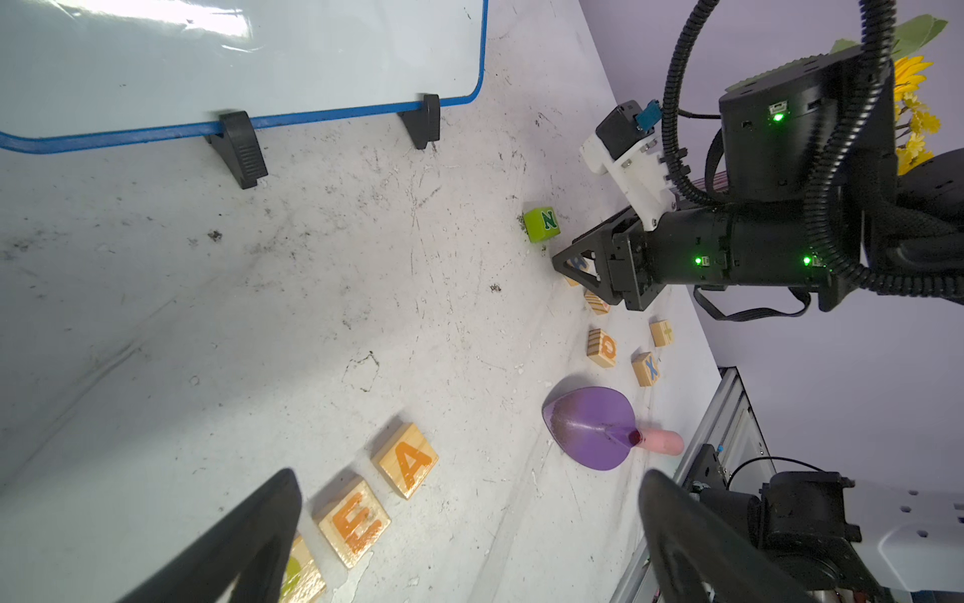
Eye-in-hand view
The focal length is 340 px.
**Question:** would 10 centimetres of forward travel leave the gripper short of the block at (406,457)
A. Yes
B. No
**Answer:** B.

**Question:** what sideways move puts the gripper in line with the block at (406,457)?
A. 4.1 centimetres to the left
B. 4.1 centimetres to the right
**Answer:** A.

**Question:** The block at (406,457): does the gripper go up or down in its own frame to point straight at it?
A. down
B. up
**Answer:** A.

